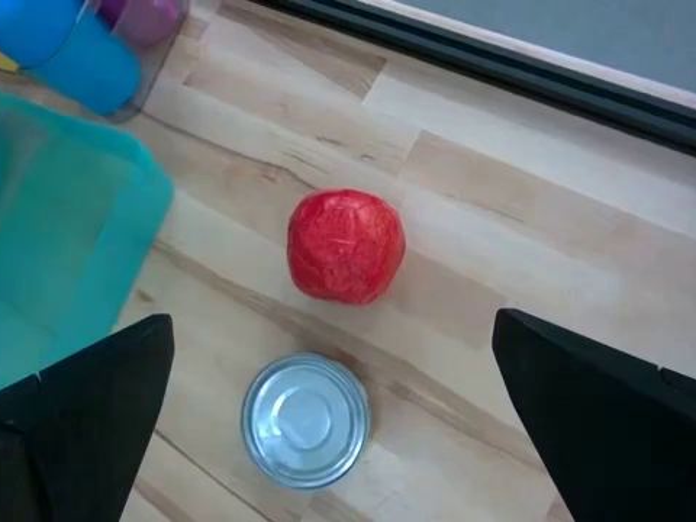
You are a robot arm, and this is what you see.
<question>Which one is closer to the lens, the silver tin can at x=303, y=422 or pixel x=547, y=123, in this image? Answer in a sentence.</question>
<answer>Out of the silver tin can at x=303, y=422 and pixel x=547, y=123, closest to the camera is the silver tin can at x=303, y=422.</answer>
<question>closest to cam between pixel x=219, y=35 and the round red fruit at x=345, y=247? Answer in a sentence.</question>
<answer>Looking at pixel x=219, y=35 and the round red fruit at x=345, y=247, what sits nearer the lens is the round red fruit at x=345, y=247.</answer>
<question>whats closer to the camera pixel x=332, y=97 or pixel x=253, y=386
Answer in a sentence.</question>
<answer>The nearer to the camera, of pixel x=332, y=97 and pixel x=253, y=386, is pixel x=253, y=386.</answer>
